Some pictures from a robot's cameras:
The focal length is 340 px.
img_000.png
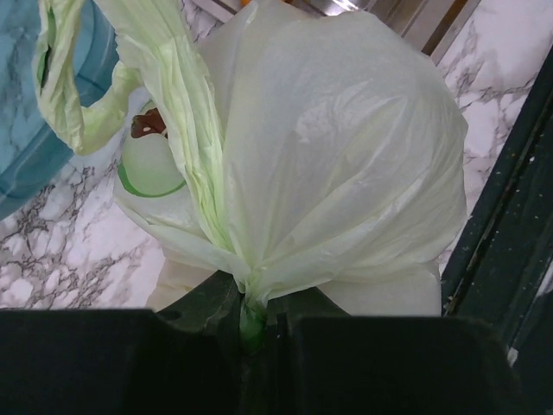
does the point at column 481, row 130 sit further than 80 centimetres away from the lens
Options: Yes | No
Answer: No
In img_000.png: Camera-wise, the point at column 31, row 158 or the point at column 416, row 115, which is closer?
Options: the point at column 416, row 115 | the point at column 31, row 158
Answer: the point at column 416, row 115
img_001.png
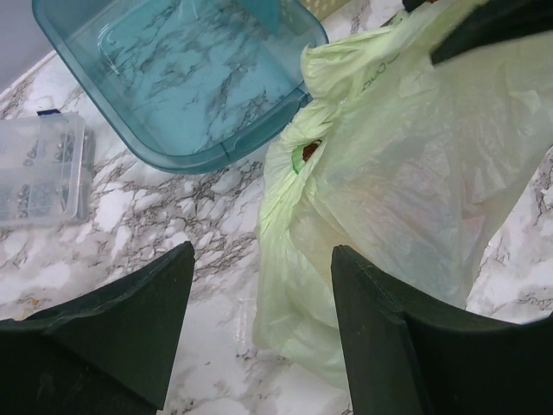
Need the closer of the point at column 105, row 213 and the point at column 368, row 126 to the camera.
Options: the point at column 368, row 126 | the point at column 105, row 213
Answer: the point at column 368, row 126
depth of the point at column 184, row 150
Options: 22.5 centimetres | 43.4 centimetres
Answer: 43.4 centimetres
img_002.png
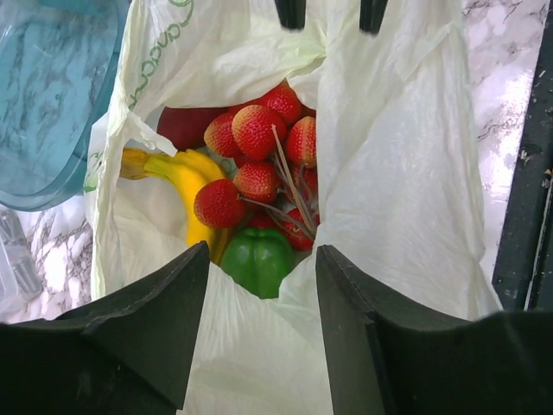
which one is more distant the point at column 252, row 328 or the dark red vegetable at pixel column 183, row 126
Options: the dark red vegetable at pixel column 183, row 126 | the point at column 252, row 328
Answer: the dark red vegetable at pixel column 183, row 126
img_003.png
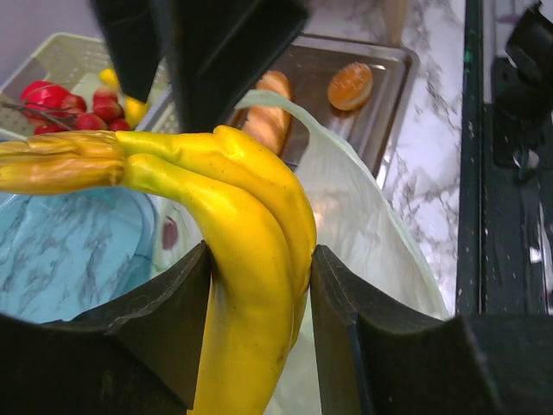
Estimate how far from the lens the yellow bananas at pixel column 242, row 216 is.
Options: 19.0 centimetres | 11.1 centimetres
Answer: 11.1 centimetres
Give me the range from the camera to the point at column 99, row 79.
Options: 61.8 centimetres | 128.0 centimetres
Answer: 61.8 centimetres
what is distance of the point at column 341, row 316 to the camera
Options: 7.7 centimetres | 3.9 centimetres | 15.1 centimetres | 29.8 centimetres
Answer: 7.7 centimetres
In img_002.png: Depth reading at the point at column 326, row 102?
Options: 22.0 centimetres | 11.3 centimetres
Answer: 22.0 centimetres
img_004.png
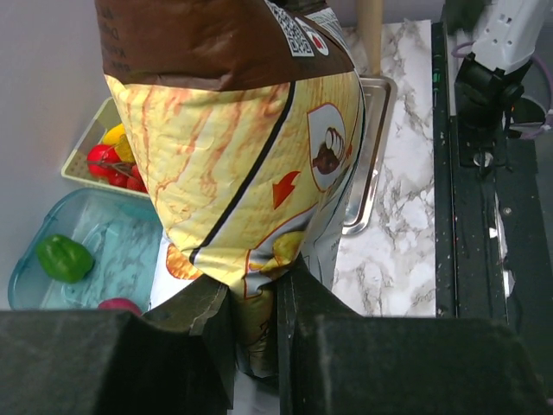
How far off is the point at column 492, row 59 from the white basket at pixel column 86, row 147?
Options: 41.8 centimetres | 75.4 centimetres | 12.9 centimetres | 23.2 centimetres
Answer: 75.4 centimetres
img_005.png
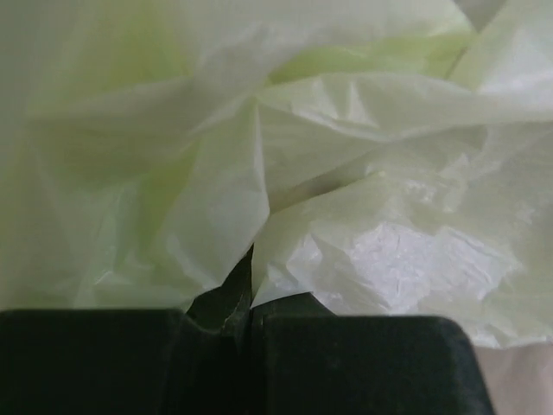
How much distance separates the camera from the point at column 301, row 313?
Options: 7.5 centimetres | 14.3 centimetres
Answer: 7.5 centimetres
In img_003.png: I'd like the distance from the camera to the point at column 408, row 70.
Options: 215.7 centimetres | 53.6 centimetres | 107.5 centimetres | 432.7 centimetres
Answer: 53.6 centimetres
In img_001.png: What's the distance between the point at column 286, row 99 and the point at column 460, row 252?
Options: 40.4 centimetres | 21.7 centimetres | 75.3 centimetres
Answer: 21.7 centimetres
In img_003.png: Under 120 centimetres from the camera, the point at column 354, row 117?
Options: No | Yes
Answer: Yes
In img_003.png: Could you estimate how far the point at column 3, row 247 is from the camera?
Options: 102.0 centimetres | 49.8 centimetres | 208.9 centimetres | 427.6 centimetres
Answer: 49.8 centimetres
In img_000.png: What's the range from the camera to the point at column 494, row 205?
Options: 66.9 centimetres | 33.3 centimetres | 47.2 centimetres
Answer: 33.3 centimetres
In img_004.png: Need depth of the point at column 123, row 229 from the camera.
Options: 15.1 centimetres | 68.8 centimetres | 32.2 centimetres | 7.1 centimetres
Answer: 68.8 centimetres
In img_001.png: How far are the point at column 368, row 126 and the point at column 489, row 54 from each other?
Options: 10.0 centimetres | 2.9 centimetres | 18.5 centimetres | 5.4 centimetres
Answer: 10.0 centimetres
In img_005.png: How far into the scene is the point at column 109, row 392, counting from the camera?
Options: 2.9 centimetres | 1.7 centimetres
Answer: 2.9 centimetres
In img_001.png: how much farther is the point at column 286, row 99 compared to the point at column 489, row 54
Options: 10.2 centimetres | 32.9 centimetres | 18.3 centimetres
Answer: 10.2 centimetres
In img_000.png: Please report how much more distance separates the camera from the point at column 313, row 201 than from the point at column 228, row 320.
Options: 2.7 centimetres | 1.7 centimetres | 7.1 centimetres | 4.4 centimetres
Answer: 4.4 centimetres
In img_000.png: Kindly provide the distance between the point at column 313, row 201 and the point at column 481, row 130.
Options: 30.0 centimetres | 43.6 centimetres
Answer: 30.0 centimetres
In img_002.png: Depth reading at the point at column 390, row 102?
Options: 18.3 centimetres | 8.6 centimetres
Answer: 18.3 centimetres
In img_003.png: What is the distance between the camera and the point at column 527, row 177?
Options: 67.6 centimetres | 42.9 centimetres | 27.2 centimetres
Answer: 42.9 centimetres
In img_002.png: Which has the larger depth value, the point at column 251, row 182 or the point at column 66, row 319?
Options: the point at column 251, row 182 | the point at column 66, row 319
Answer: the point at column 251, row 182
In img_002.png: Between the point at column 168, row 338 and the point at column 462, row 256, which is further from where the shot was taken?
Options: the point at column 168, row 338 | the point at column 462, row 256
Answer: the point at column 462, row 256
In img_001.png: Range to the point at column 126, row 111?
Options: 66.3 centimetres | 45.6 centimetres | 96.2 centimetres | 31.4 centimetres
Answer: 45.6 centimetres
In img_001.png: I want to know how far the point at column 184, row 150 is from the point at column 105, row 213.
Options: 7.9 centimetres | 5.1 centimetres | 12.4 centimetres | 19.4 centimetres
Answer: 12.4 centimetres
